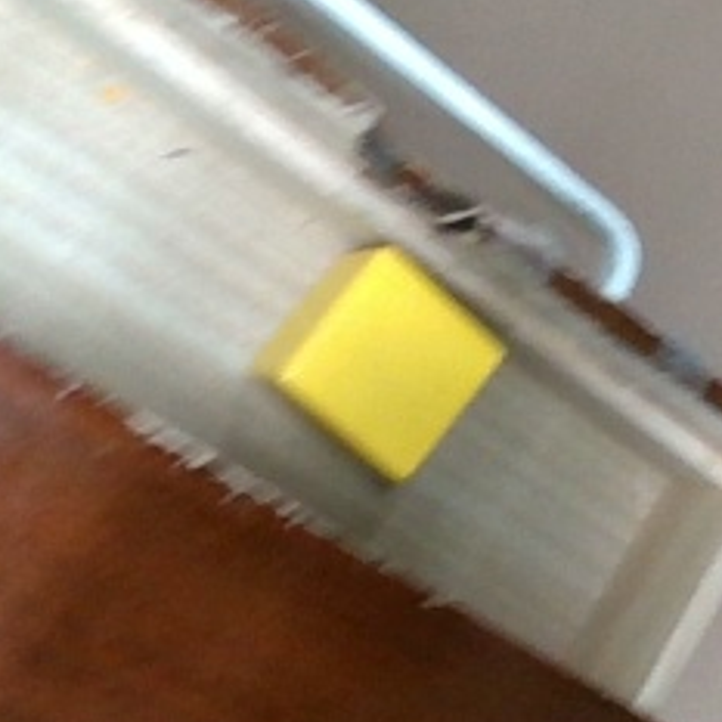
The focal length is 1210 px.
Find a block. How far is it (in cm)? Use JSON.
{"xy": [382, 361], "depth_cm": 36.0}
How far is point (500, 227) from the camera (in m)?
0.33
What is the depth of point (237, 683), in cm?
29.3
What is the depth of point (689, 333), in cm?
57.2
